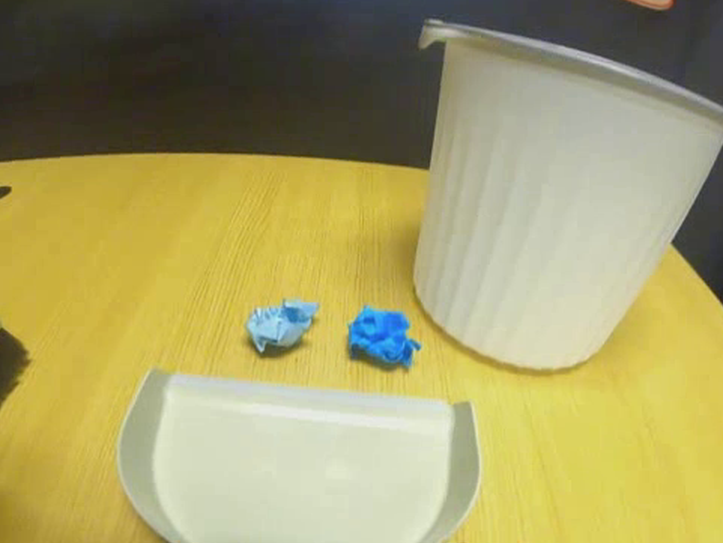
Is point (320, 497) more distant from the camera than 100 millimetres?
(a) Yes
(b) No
(a)
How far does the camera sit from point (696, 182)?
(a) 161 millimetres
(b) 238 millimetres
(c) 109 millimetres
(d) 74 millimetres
(b)
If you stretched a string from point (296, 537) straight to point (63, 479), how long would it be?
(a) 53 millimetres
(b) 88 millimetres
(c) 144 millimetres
(c)
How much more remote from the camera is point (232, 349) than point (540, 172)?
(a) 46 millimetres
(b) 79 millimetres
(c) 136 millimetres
(b)
